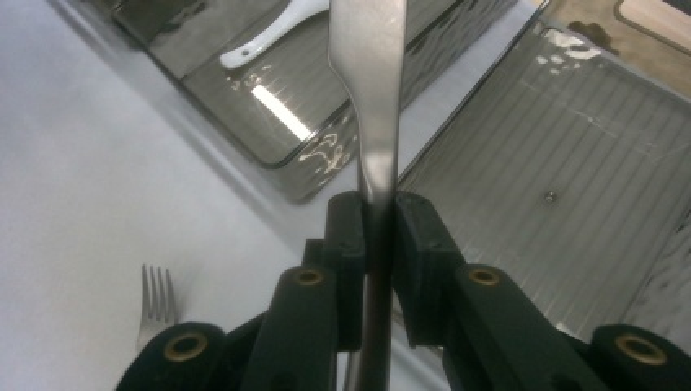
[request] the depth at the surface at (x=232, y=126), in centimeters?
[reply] Looks like 27.0 cm.
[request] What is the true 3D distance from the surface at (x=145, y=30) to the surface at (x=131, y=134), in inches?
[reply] The distance is about 3.2 in.
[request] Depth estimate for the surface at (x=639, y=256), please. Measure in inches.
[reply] It's roughly 8.9 in from the lens.
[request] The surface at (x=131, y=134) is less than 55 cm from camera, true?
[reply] Yes
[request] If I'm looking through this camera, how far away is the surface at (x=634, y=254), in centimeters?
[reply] Estimated at 22.7 cm.
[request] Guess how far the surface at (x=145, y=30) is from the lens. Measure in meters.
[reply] Roughly 0.233 m.
